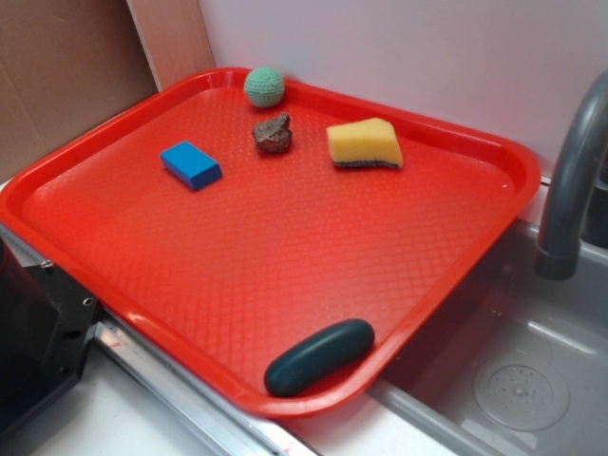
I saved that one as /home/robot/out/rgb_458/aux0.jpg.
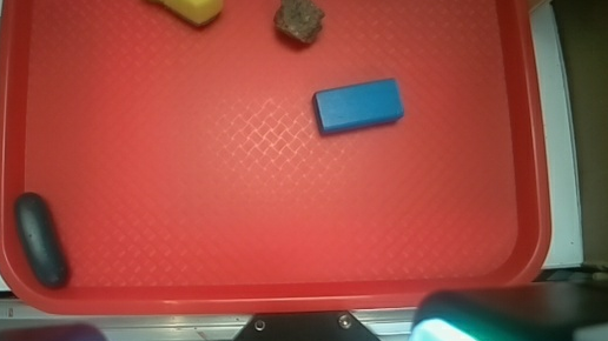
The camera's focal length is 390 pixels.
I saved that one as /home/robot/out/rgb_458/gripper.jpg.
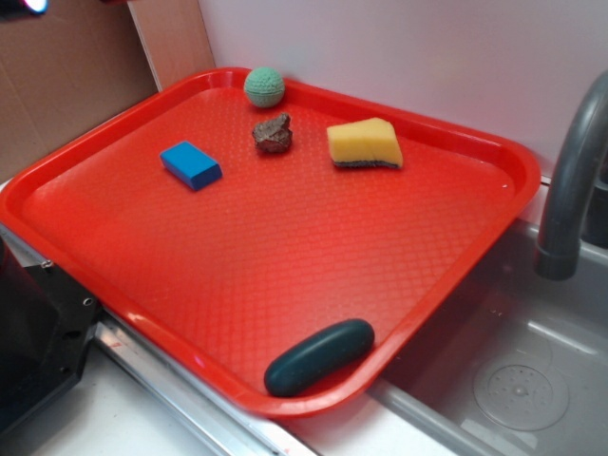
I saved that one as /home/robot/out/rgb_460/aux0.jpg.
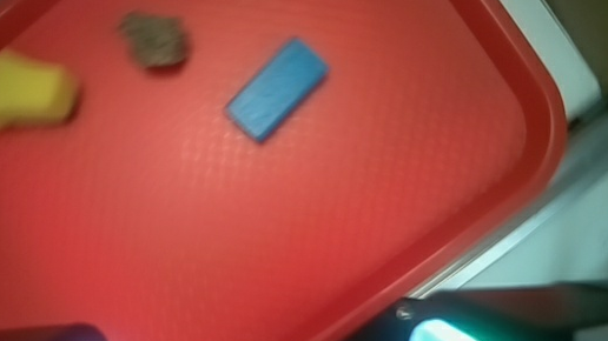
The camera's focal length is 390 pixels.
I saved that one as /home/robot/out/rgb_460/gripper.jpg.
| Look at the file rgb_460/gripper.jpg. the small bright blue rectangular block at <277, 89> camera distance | 23.1 cm. |
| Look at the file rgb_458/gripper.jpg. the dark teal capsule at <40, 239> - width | 2.5 cm. |
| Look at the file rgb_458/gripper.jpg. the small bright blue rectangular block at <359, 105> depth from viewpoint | 28.2 cm. |
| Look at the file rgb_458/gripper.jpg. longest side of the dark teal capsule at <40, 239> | 7.1 cm. |
